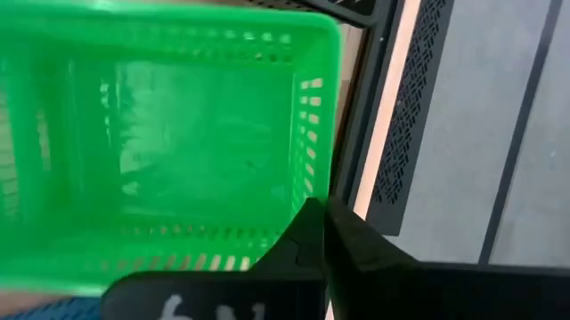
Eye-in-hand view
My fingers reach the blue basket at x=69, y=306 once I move 16 cm to the left, 10 cm down and 5 cm forward.
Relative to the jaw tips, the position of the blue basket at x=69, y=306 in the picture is lower.
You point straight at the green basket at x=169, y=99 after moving 8 cm to the left and 3 cm up.
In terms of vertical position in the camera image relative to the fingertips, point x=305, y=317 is further down.
